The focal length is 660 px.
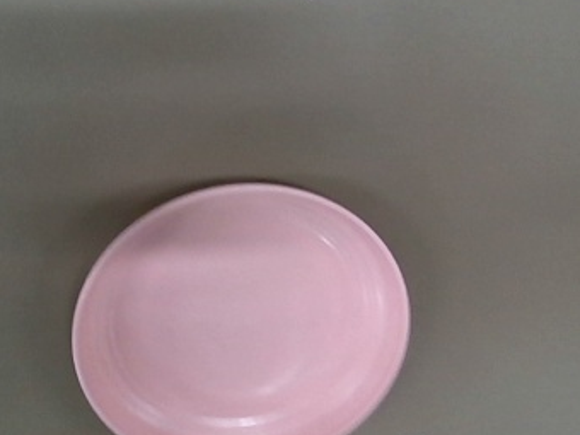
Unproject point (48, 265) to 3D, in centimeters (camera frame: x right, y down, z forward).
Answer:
(-13.8, 2.7, 36.9)

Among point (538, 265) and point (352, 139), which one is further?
point (538, 265)

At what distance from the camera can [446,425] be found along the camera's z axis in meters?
0.475

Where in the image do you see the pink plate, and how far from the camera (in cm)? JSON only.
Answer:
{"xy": [239, 326], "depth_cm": 40.7}

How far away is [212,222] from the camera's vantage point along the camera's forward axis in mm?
374

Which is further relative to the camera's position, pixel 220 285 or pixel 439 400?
pixel 439 400

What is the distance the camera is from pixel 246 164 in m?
0.368

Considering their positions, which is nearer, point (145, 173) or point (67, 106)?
point (67, 106)

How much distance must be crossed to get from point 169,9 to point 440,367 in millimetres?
290

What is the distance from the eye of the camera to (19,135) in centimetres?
33.7

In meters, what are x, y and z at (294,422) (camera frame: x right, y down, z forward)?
(0.002, 0.133, 0.434)

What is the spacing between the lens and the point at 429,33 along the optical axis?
1.174ft

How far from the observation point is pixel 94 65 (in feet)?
1.085

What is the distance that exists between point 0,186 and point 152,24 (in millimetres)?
120

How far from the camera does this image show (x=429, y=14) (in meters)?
0.354

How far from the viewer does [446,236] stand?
0.412 meters

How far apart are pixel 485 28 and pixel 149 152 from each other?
195 mm

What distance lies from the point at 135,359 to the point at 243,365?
6.8 centimetres
